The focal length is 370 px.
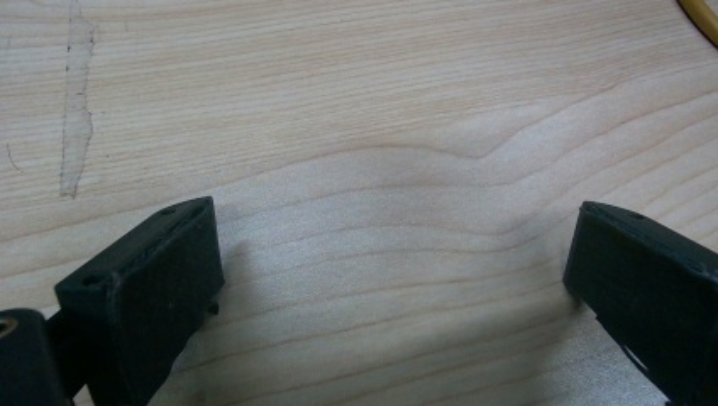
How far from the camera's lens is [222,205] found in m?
0.12

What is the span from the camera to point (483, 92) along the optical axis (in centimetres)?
13.6

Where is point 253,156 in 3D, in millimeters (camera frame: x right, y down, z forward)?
(-36, -16, 123)

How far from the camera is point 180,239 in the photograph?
0.07m

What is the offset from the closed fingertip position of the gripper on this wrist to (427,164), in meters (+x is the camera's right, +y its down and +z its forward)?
(0.013, -0.020, 0.009)

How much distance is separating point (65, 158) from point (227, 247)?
6.6 cm

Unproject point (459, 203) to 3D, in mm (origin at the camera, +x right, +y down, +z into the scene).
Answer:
(32, 0, 117)

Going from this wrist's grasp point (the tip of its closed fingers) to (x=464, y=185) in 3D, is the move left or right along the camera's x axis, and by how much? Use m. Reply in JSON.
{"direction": "right", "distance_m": 0.025}

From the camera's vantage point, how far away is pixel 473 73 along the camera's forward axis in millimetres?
140

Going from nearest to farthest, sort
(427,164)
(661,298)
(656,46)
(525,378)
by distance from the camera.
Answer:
1. (661,298)
2. (525,378)
3. (427,164)
4. (656,46)

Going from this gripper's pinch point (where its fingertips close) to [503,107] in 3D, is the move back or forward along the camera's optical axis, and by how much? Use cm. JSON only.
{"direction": "forward", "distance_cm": 2.0}

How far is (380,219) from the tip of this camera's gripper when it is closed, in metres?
0.004

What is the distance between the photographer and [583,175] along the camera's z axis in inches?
4.82

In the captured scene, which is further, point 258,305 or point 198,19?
point 198,19

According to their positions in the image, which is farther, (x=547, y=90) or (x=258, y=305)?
(x=547, y=90)

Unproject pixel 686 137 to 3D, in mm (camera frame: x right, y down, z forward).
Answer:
(116, -23, 129)

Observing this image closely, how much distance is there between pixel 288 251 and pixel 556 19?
14.4 centimetres

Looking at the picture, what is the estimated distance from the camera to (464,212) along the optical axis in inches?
4.58

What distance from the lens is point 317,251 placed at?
11.0 centimetres

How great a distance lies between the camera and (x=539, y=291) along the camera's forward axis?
107mm

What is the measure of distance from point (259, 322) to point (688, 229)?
13.5cm

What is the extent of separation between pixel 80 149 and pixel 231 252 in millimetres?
66

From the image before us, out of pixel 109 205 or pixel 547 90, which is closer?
pixel 109 205

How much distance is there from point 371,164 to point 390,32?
61mm

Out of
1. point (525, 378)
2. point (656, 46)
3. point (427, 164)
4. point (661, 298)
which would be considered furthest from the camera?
point (656, 46)

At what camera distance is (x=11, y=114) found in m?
0.13

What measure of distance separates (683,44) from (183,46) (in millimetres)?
199
